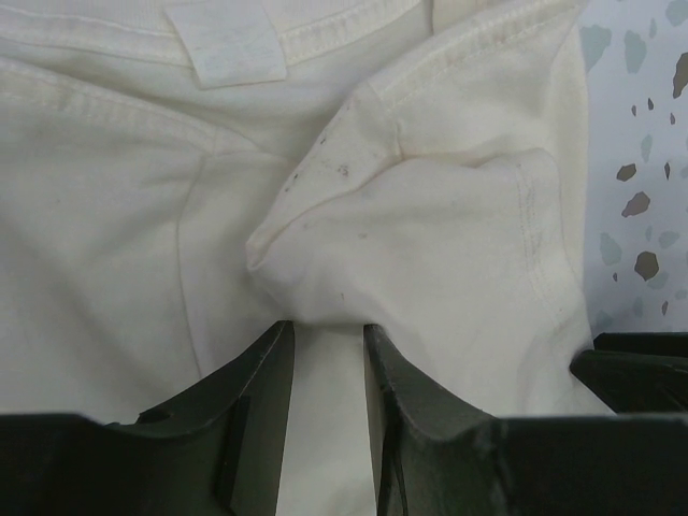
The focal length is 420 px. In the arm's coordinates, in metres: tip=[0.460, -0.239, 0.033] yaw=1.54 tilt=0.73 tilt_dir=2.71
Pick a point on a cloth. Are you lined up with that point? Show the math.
Cloth: pixel (426, 219)
Spot straight below the gripper: (325, 328)
Gap right in the picture ≈ 0.037 m
Gap up in the picture ≈ 0.038 m
Picture right, in the arm's axes = (cos(yaw), sin(yaw)) = (cos(1.54), sin(1.54)) = (0.031, 1.000)
Picture up, in the arm's axes = (-sin(yaw), cos(yaw)) = (-1.000, 0.031)
Move = gap right × picture right + gap up × picture up = 0.037 × (0.031, 1.000) + 0.038 × (-1.000, 0.031) = (-0.037, 0.038) m
Goal = tip + move = (0.460, -0.239) + (-0.037, 0.038) = (0.423, -0.201) m
Length of the move = √((-0.037)² + 0.038²) = 0.053 m
Lined up (within 0.02 m)? 0.053 ≥ 0.02, so no
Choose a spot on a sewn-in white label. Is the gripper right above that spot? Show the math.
Sewn-in white label: pixel (228, 37)
Spot straight below the gripper: (325, 328)
Gap right in the picture ≈ -0.029 m
Gap up in the picture ≈ 0.098 m
Picture right, in the arm's axes = (cos(yaw), sin(yaw)) = (cos(1.54), sin(1.54)) = (0.031, 1.000)
Picture up, in the arm's axes = (-sin(yaw), cos(yaw)) = (-1.000, 0.031)
Move = gap right × picture right + gap up × picture up = -0.029 × (0.031, 1.000) + 0.098 × (-1.000, 0.031) = (-0.099, -0.026) m
Goal = tip + move = (0.460, -0.239) + (-0.099, -0.026) = (0.361, -0.265) m
Length of the move = √((-0.099)² + (-0.026)²) = 0.102 m
Lined up (within 0.02 m)? 0.102 ≥ 0.02, so no
